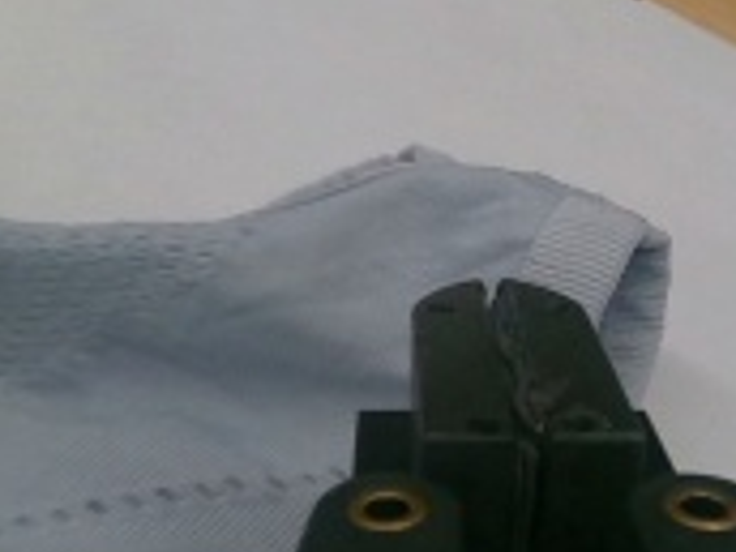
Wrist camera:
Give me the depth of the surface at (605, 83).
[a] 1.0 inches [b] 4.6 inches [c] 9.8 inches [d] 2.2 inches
[c] 9.8 inches
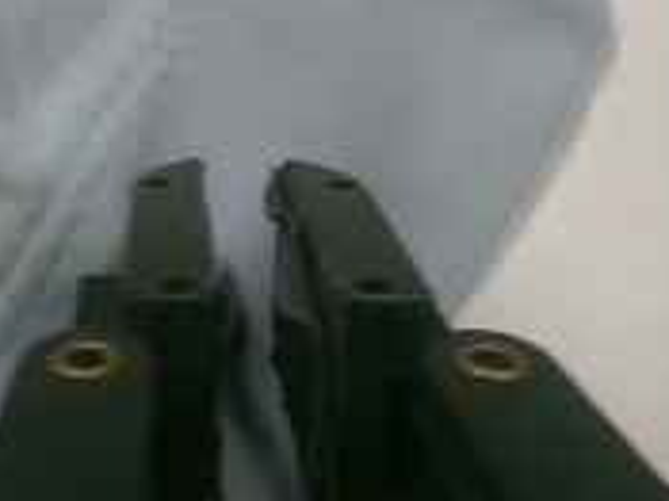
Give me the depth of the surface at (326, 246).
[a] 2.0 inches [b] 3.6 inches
[b] 3.6 inches
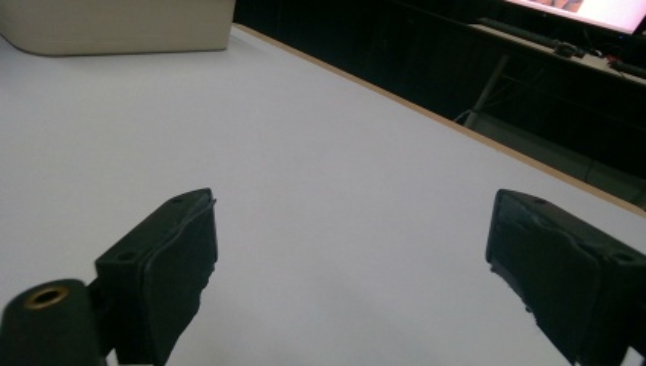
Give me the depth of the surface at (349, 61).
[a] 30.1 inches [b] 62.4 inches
[b] 62.4 inches
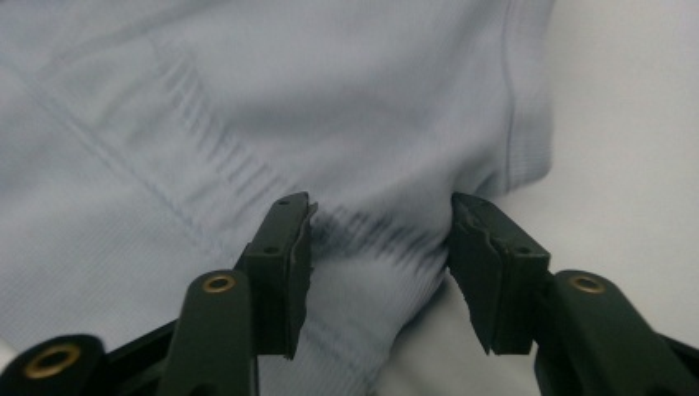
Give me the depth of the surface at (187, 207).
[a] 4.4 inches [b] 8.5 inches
[a] 4.4 inches
